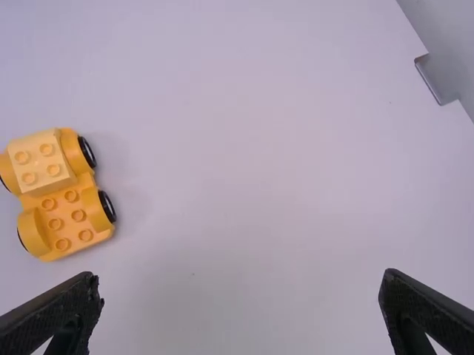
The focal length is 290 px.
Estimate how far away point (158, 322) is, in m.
0.223
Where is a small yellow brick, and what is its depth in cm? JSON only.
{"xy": [43, 171], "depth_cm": 19.9}
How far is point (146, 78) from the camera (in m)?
0.269
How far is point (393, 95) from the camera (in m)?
0.322
